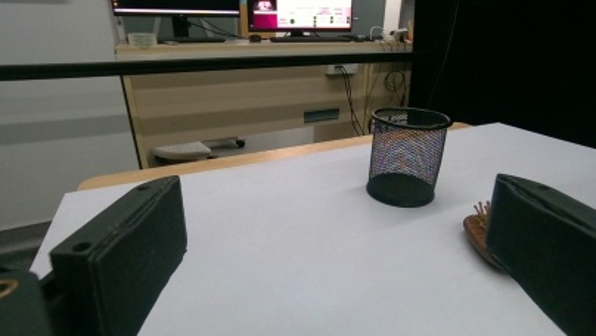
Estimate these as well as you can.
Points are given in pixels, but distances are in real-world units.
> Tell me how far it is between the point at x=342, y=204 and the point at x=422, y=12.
135 centimetres.
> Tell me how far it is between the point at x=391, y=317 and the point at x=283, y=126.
147 centimetres.
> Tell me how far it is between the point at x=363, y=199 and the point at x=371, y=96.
149 centimetres.
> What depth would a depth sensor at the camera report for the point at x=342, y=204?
38 centimetres.
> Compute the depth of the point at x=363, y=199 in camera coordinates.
39 centimetres.
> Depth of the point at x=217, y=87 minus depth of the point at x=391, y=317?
121 centimetres.
